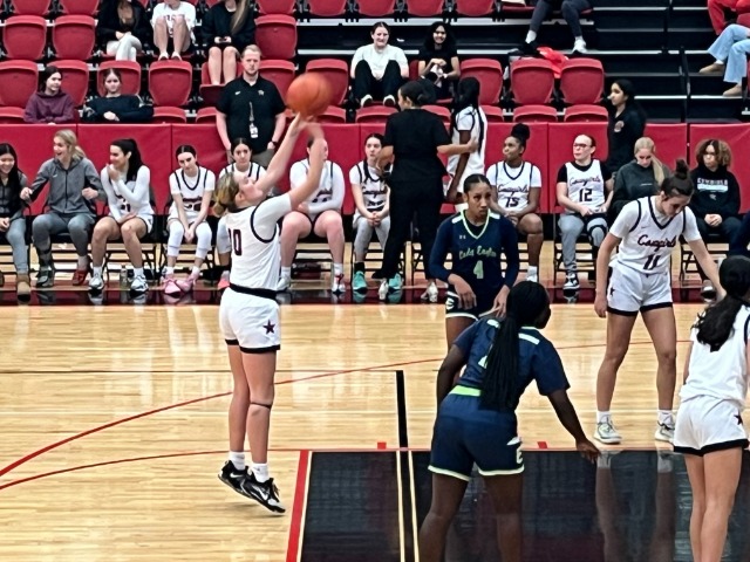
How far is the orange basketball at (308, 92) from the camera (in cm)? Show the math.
Endpoints: (285, 97), (331, 97)
True size ≈ 23.7 cm
Apparent size = 331 - 285 = 46 px
Focal length ≈ 1480 px
Depth = focal length * true size / apparent size = 1480 * 23.7 / 46 = 762.5 cm
